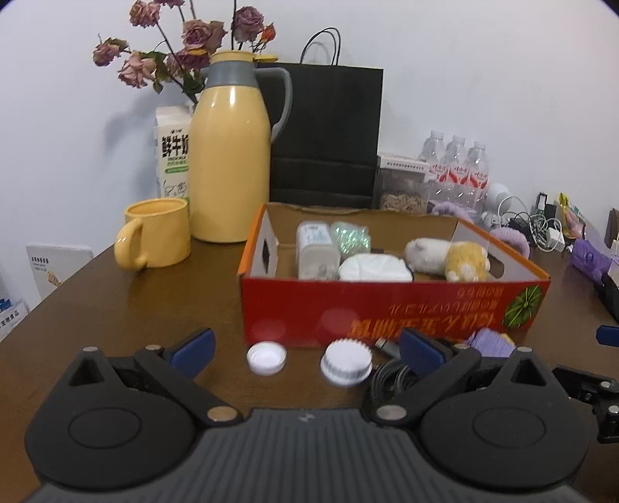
**Question:** I want the one farther from the camera, the yellow mug at (155, 238) or the white bottle cap at (347, 360).
[A] the yellow mug [B] the white bottle cap
**Answer:** A

**Question:** Before the grasp: does the white bottle cap at (347, 360) fit within a 3 in grip aperture?
[A] No [B] Yes
**Answer:** B

**Question:** How far do you reckon the milk carton at (173, 121) is from the white bottle cap at (347, 360)?
[A] 32.7 in [B] 19.9 in
**Answer:** B

**Question:** How far is the box at (284, 310) from where the picture was taken?
[A] 2.4 in [B] 5.6 in [C] 8.7 in [D] 3.7 in
**Answer:** C

**Question:** Where along the depth axis is the milk carton at (173, 121), counting from the camera?
[A] 18.0 in [B] 34.1 in
**Answer:** A

